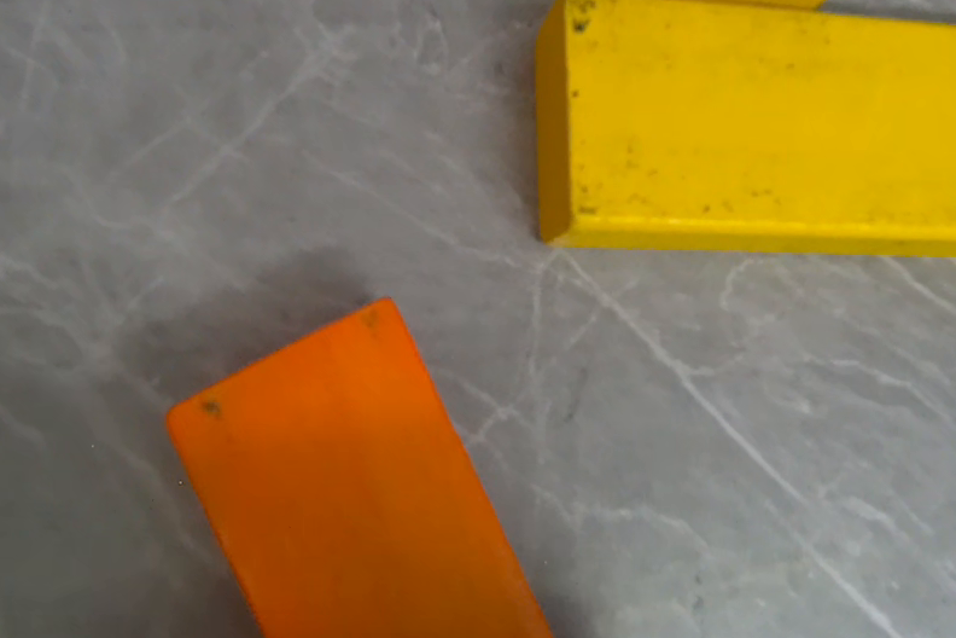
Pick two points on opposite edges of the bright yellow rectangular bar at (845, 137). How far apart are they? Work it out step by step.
True span ≈ 3.1 cm
Edge pixels: (841, 252), (850, 16)
Span in pixels = √((850 − 841)² + (252 − 16)²) = 236 px
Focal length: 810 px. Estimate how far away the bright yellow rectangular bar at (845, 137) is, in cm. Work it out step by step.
Depth = focal length × true span ÷ span in pixels = 810 × 3.1 ÷ 236 = 10.6 cm
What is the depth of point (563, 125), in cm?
10.5
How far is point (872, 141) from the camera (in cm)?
11.1
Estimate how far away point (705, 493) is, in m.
0.116
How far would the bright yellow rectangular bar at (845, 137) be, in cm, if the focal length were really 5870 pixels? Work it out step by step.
Depth = focal length × true span ÷ span in pixels = 5870 × 3.1 ÷ 236 = 77.1 cm
